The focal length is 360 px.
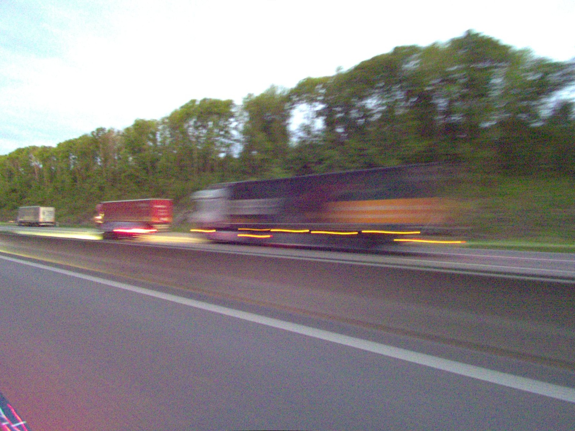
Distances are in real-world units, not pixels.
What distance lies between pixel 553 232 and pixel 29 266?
40327 mm

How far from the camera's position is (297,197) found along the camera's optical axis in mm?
19738

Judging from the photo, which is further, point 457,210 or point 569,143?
point 569,143

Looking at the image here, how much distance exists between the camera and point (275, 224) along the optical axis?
20885mm

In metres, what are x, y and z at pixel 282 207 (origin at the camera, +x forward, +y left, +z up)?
(20.57, 0.31, 0.46)

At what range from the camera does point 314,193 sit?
62.9 ft

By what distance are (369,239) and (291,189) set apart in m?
5.25

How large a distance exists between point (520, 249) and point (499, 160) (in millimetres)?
38766

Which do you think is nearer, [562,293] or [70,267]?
[562,293]

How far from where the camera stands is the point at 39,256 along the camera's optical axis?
13.1m

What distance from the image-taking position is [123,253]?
30.8 feet

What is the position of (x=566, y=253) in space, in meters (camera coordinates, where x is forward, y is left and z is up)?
(17.81, -13.44, -1.75)

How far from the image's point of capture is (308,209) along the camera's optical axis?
63.6 ft

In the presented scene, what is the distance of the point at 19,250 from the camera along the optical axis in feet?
48.9

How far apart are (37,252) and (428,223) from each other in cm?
1581

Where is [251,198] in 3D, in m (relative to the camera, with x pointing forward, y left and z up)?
(22.02, 2.23, 1.01)

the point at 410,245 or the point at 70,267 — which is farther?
the point at 410,245

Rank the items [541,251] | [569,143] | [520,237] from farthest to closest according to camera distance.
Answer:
[569,143] → [520,237] → [541,251]

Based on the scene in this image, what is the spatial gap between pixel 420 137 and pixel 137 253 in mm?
56819

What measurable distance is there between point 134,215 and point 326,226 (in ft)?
112

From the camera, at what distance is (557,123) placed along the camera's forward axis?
4750cm

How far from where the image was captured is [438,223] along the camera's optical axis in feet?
50.2

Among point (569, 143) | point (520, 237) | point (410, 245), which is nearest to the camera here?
point (410, 245)
